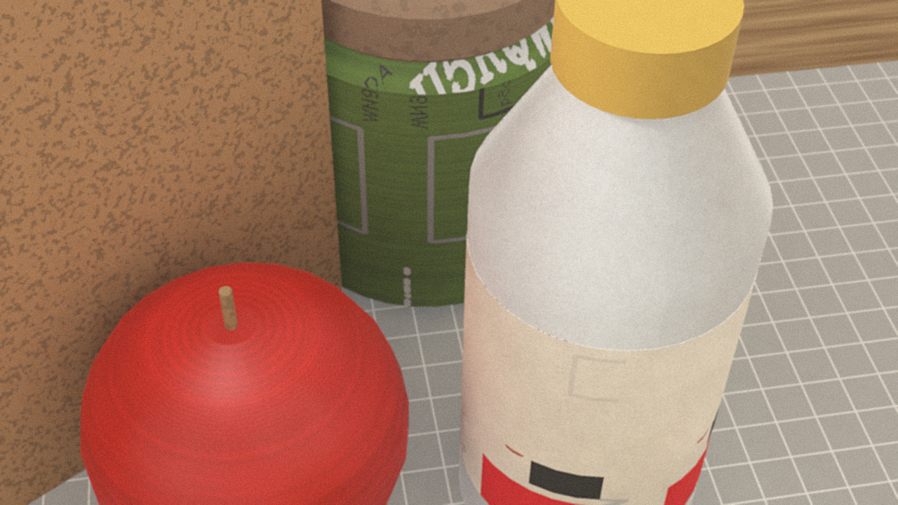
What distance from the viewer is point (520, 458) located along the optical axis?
0.255 metres

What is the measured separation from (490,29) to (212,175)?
68 millimetres

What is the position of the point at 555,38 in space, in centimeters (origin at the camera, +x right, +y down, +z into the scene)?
(1.7, -3.5, 20.3)

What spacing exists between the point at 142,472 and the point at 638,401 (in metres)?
0.096

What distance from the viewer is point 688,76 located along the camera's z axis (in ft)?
0.638

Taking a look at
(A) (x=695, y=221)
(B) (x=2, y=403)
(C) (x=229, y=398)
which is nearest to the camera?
(A) (x=695, y=221)

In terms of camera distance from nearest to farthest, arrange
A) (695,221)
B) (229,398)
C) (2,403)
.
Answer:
1. (695,221)
2. (229,398)
3. (2,403)

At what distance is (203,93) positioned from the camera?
25.5 centimetres

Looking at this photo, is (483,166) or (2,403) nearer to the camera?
(483,166)

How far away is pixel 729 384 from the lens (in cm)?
31.9

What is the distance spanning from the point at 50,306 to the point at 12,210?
0.094 feet

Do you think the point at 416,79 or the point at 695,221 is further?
the point at 416,79

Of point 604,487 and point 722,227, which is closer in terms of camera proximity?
point 722,227

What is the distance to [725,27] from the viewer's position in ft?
0.639

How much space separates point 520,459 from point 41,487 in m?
0.117

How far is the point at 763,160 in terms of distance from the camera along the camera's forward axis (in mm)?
379

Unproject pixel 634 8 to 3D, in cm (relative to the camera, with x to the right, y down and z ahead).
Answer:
(2.9, -3.9, 19.8)

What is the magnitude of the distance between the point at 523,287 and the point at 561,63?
4.1cm

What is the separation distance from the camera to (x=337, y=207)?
12.25 inches

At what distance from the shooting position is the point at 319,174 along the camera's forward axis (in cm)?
29.5

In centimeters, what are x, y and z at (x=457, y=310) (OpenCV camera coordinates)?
(0.2, 1.6, 33.6)

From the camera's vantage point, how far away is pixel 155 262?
0.274m

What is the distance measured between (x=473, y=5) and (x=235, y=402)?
9.8 cm
